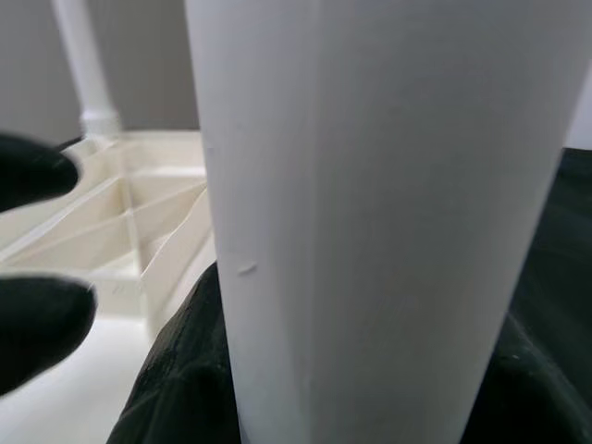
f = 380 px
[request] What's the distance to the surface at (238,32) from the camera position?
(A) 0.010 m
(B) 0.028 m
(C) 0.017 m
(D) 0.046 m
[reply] (D)
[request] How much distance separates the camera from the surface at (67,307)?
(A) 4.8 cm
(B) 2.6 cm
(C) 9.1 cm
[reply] (C)
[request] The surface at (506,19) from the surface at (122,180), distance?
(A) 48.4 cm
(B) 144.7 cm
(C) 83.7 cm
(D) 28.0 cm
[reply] (A)
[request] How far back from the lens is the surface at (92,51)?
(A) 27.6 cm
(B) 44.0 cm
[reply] (B)
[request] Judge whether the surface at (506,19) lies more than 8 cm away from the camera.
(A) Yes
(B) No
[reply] (B)
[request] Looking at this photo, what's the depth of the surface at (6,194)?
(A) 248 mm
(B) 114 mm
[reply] (B)
